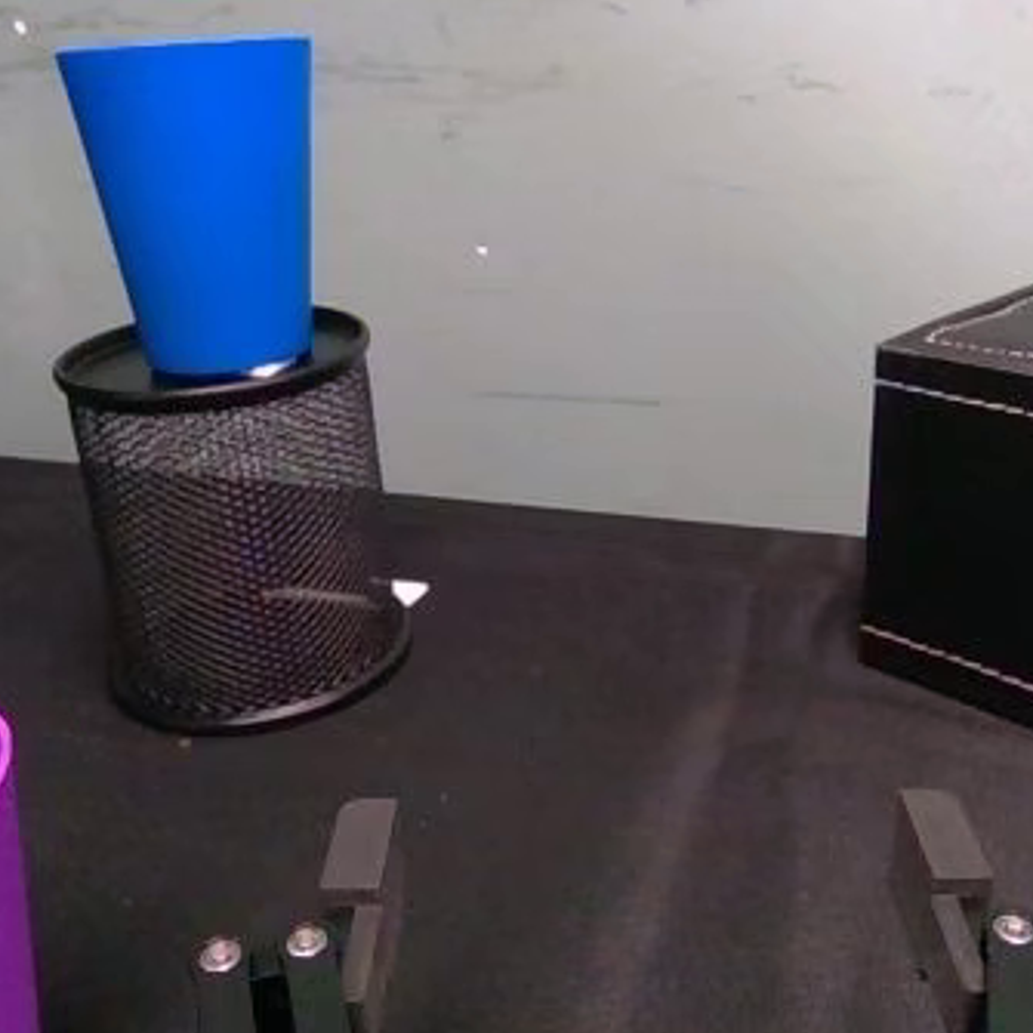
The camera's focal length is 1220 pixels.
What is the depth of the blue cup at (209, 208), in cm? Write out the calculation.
Physical size ≈ 5.0 cm
Edge pixels: (106, 215), (306, 202)
Apparent size = √((306 − 106)² + (215 − 202)²) = 200 px
Distance = focal length × physical size ÷ apparent size = 1220 × 5.0 ÷ 200 = 30.5 cm
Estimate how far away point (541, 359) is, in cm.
75.6
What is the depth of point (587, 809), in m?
0.29
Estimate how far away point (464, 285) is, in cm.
75.6
